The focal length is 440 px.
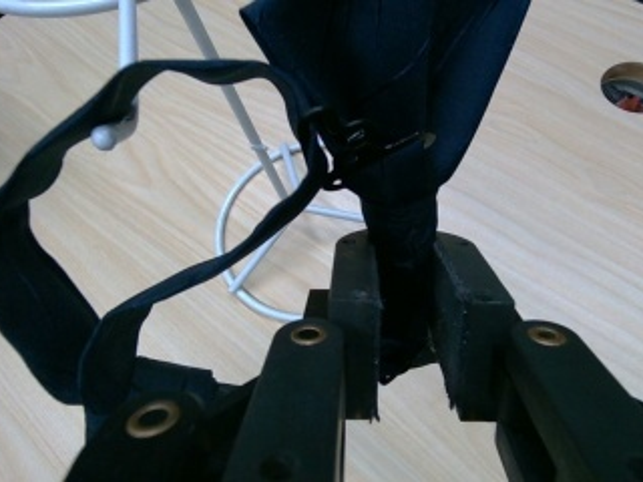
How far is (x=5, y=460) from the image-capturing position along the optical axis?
0.281 meters

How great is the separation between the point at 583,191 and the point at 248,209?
23.0cm

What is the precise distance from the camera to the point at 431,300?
9.6 centimetres

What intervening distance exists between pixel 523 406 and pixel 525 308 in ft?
0.676

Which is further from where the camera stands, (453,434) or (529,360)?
(453,434)

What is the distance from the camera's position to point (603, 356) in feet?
0.760

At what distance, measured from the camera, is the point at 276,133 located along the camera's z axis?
34.6 cm

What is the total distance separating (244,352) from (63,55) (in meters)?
0.353

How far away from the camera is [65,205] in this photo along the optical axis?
359 mm

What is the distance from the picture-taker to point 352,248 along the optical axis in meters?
0.095

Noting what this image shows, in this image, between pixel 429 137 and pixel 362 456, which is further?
pixel 362 456

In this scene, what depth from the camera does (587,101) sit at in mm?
299

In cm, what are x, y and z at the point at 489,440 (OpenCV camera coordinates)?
(9.1, 10.8, 22.8)

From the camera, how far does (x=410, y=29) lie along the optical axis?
0.221ft

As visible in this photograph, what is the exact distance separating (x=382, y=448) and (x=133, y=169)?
0.906 feet

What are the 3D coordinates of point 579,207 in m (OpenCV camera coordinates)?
(0.168, -0.022, 0.269)
